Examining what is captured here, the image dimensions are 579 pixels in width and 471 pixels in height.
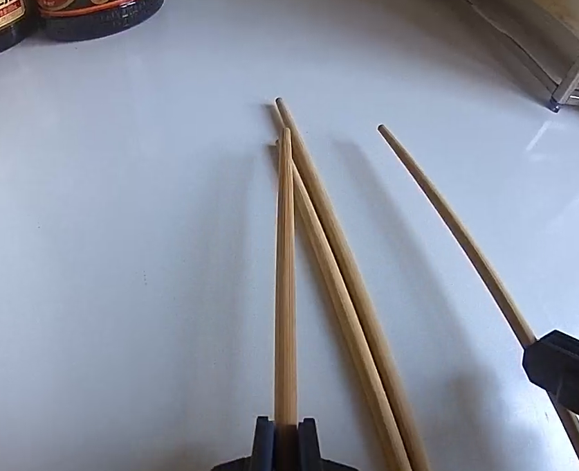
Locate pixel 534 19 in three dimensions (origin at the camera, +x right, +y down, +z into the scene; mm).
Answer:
(252, -244, 353)

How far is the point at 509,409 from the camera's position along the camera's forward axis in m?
0.15

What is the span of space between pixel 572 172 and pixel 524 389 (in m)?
0.18

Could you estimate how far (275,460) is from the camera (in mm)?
107

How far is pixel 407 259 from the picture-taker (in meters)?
0.19

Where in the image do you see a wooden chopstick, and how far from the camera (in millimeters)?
(283, 289), 153 millimeters

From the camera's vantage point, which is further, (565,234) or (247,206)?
(565,234)

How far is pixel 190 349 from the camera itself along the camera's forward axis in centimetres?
14.9

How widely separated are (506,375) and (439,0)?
1.325 feet

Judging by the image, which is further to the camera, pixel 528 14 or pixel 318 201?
pixel 528 14

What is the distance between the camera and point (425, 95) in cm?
26.7

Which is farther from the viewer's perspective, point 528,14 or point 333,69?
point 528,14

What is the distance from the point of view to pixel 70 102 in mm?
221

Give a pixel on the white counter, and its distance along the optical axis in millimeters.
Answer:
[120,246], 170 millimeters

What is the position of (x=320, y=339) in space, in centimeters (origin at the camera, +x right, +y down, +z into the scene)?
(1.2, 4.0, 15.8)

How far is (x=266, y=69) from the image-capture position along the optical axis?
25.6 cm

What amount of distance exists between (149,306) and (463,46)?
0.34 m

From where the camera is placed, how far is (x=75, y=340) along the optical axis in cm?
14.4

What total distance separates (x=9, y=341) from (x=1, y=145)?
124 mm
